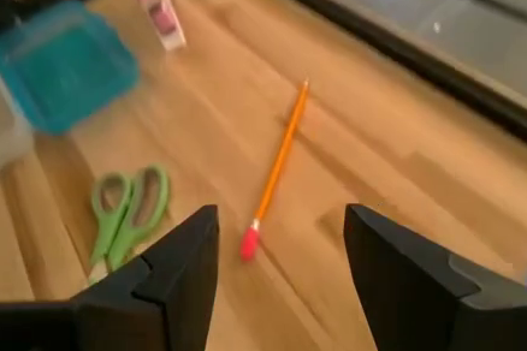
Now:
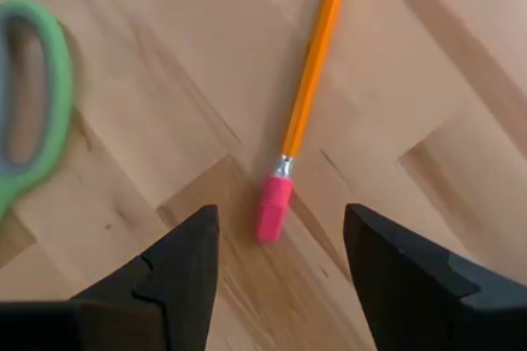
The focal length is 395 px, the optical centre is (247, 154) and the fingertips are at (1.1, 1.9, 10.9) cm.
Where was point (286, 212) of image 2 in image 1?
[256, 246]
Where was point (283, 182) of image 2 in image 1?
[254, 230]
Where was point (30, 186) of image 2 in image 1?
[141, 237]
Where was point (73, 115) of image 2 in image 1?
[165, 209]
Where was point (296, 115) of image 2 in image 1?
[262, 200]
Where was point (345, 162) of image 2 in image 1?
[287, 224]
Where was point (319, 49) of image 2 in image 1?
[274, 172]
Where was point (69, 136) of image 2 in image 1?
[162, 216]
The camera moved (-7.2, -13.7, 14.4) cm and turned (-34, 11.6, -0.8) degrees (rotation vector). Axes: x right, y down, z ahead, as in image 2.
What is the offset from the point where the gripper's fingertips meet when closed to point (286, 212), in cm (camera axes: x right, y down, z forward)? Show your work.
Same point in image 1: (256, 246)
Lens distortion: small
With the camera's turn undone = (256, 246) rotated by (34, -11.6, 0.8) degrees = (172, 1)
Disparity in y = 1 − 212 = -211 px
Pixels from centre = 1 − 154 = -153 px
Depth = (focal length × move down − pixels from centre × move ahead) ÷ disparity = (395 × (-13.7) − (-153) × 14.4) ÷ (-211) = (-5411.5 − (-2203.2)) ÷ (-211) = -3208.3 ÷ (-211) = 15.2 cm
Right of the camera = (x − centre x) × depth ÷ focal length = (286 − 247) × 15.2 ÷ 395 = 1.5 cm
Down from the camera = (y − centre y) × depth ÷ focal length = (212 − 154) × 15.2 ÷ 395 = 2.2 cm
From the fingertips = (right, down, depth) − fingertips = (1.5, 2.2, 15.2) − (1.1, 1.9, 10.9) = (0.4, 0.3, 4.3) cm
Between the fingers? no
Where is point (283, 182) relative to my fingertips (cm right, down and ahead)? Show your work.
Same point in image 1: (254, 230)
Lens distortion: small
With the camera's turn undone = (254, 230) rotated by (34, -11.6, 0.8) degrees = (169, -17)
Disparity in y = -17 − 182 = -199 px
Pixels from centre = -17 − 154 = -171 px
Depth = (focal length × move down − pixels from centre × move ahead) ÷ disparity = (395 × (-13.7) − (-171) × 14.4) ÷ (-199) = (-5411.5 − (-2462.4)) ÷ (-199) = -2949.1 ÷ (-199) = 14.8 cm
Right of the camera = (x − centre x) × depth ÷ focal length = (283 − 247) × 14.8 ÷ 395 = 1.3 cm
Down from the camera = (y − centre y) × depth ÷ focal length = (182 − 154) × 14.8 ÷ 395 = 1.0 cm
From the fingertips = (right, down, depth) − fingertips = (1.3, 1.0, 14.8) − (1.1, 1.9, 10.9) = (0.2, -0.9, 3.9) cm
Between the fingers? no
